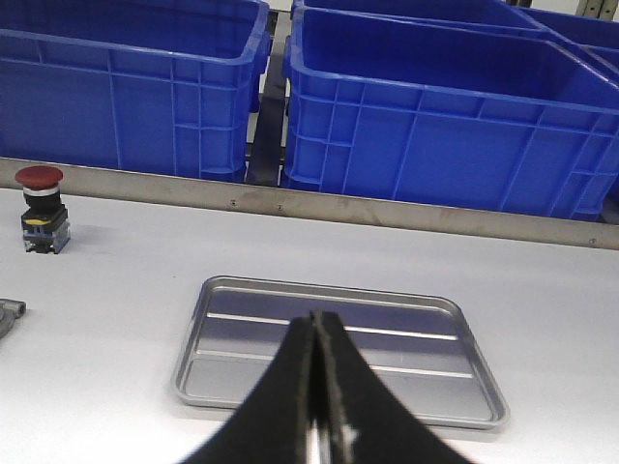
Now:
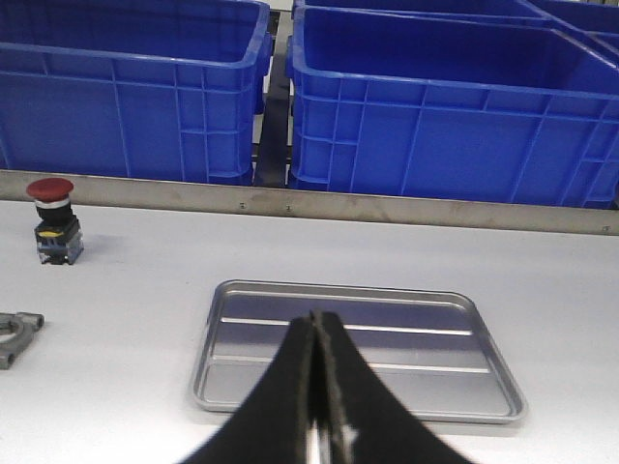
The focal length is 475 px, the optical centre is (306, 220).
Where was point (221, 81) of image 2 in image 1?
[218, 77]
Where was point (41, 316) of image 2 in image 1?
[23, 303]
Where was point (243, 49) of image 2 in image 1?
[241, 46]
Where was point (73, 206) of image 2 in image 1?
[62, 195]
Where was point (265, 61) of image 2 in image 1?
[262, 59]
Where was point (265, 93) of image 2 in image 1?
[261, 92]
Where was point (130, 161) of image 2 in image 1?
[121, 153]
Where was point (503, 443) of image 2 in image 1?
[484, 448]
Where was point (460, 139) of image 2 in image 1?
[453, 146]
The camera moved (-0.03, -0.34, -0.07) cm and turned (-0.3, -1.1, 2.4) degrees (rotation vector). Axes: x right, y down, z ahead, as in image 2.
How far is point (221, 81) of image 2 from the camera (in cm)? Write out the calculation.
Match in image 1: (218, 77)
Lens distortion: small
Without the rotation = (218, 77) rotated by (0.3, 1.1, -2.4) degrees = (221, 78)
Parallax in y = 78 − 81 = -3 px, too small to triangulate
Depth ≈ 50.6 cm
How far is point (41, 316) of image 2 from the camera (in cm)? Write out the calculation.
Match in image 1: (23, 303)
Lens distortion: small
Without the rotation = (23, 303) rotated by (0.3, 1.1, -2.4) degrees = (39, 311)
Parallax in y = 311 − 316 = -5 px, too small to triangulate
Depth ≈ 38.2 cm
